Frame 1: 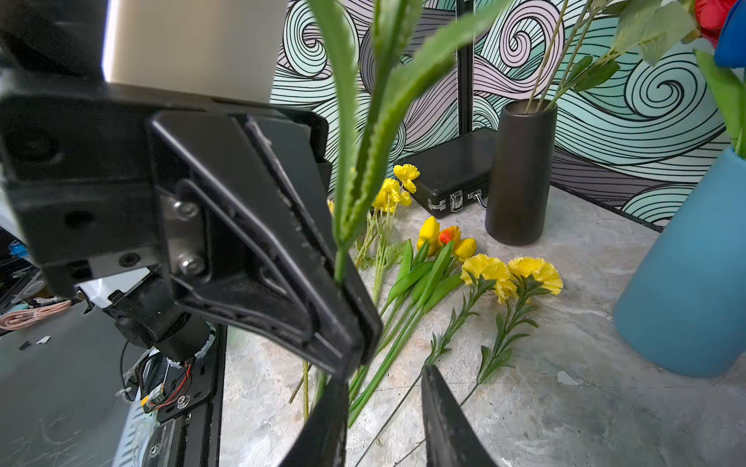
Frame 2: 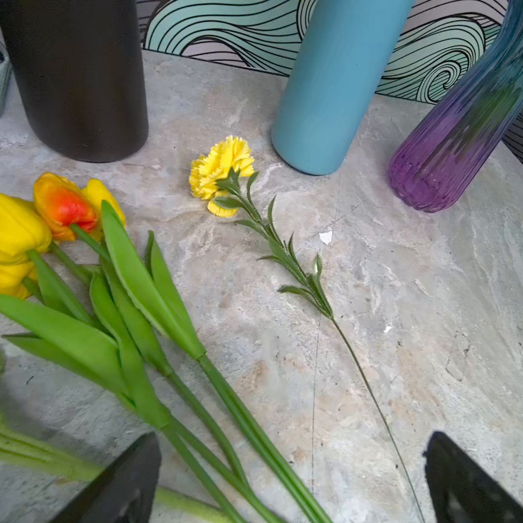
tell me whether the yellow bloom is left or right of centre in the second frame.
Left

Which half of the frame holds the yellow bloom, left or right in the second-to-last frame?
Right

